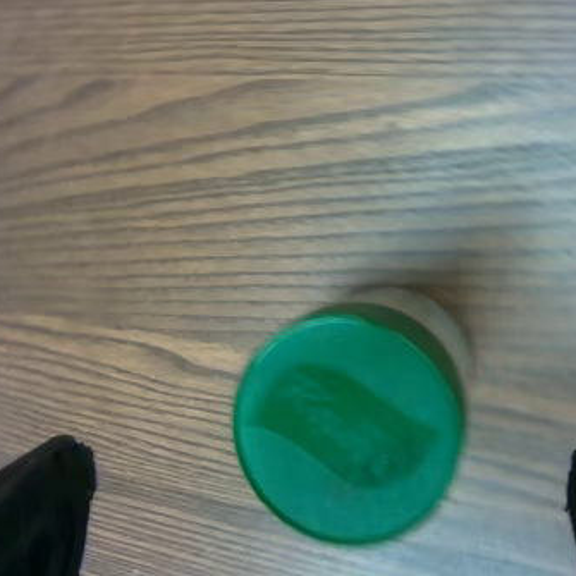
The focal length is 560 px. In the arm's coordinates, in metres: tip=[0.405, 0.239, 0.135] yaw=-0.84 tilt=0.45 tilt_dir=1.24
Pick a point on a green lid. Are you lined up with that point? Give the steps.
Green lid: pixel (349, 398)
Where the gripper would land: (385, 395)
Gap right in the image ≈ -0.009 m
Gap up in the image ≈ -0.001 m
Image right, in the arm's axes = (cos(yaw), sin(yaw)) = (cos(-0.84), sin(-0.84)) = (0.667, -0.745)
Image up, in the arm's axes = (-sin(yaw), cos(yaw)) = (0.745, 0.667)
Move = gap right × image right + gap up × image up = -0.009 × (0.667, -0.745) + (-0.001) × (0.745, 0.667) = (-0.007, 0.006) m
Goal = tip + move = (0.405, 0.239) + (-0.007, 0.006) = (0.398, 0.245) m
Length of the move = √((-0.007)² + 0.006²) = 0.009 m
Lined up (within 0.02 m)? 0.009 < 0.02, so yes
